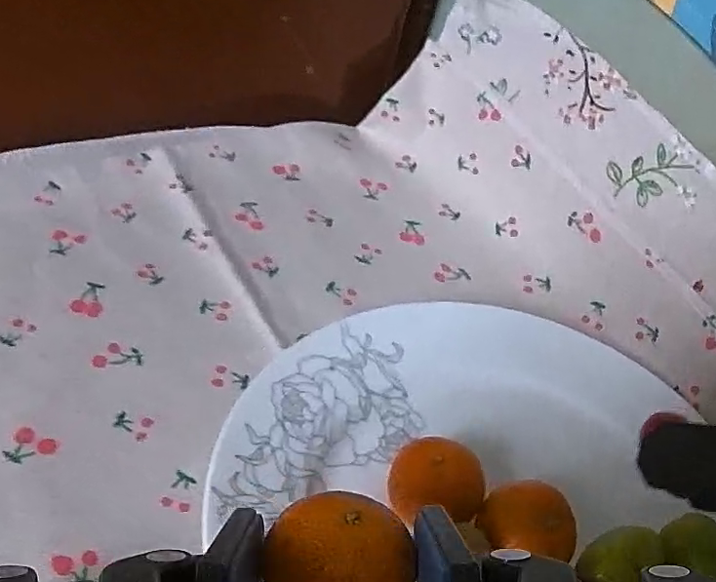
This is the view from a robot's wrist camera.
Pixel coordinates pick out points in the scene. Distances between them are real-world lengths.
From pixel x=157, y=419 to pixel x=131, y=12 it is 185 mm.
The estimated depth of pixel x=157, y=419 from the camera is 236 mm.
Pixel x=366, y=22 sits 370 mm from the camera.
Between pixel x=493, y=36 and pixel x=502, y=373, the greater distance from the camera belongs to pixel x=493, y=36.
The segment joining pixel x=493, y=36 and pixel x=502, y=373 has a length of 179 mm.
